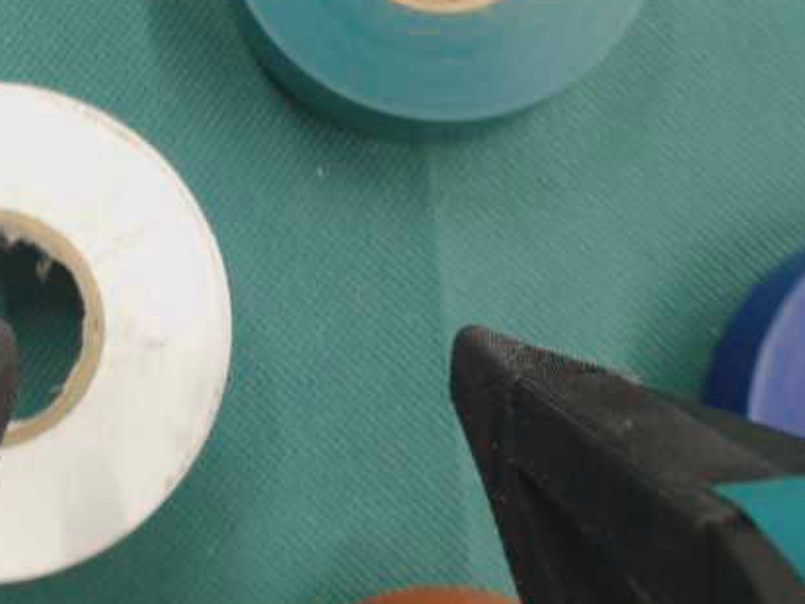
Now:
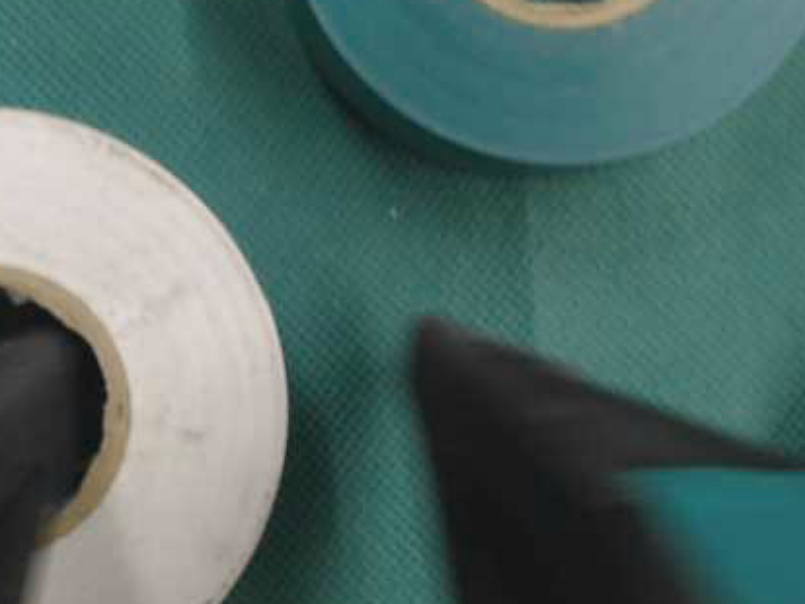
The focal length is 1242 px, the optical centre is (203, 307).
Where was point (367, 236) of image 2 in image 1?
[298, 191]
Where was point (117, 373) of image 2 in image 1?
[94, 294]
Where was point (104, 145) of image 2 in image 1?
[81, 112]
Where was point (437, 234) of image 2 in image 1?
[356, 189]
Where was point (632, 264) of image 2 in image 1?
[517, 210]
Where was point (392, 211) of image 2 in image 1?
[319, 170]
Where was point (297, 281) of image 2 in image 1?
[241, 229]
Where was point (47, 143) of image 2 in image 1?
[35, 110]
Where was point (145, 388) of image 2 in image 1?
[115, 305]
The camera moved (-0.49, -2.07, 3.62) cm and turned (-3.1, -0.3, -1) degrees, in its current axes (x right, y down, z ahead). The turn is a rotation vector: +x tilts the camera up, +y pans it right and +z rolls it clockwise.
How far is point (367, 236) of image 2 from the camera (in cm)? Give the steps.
In image 1: (298, 191)
Lens distortion: small
Corrected for the turn = (298, 191) rotated by (3.1, 0.3, 1) degrees = (308, 124)
Shift in y = 124 - 236 = -112 px
Pixels from centre = 124 - 307 = -183 px
Depth = (focal length * move down - pixels from centre * move ahead) / shift = (1242 * (-2.07) - (-183) * 3.62) / (-112) = (-2570.94 - (-662.46)) / (-112) = -1908.48 / (-112) = 17.0 cm
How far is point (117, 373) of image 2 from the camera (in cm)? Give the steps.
In image 1: (94, 294)
Lens distortion: small
Corrected for the turn = (94, 294) rotated by (3.1, 0.3, 1) degrees = (101, 225)
Shift in y = 225 - 373 = -148 px
Pixels from centre = 225 - 307 = -82 px
Depth = (focal length * move down - pixels from centre * move ahead) / shift = (1242 * (-2.07) - (-82) * 3.62) / (-148) = (-2570.94 - (-296.84)) / (-148) = -2274.1 / (-148) = 15.4 cm
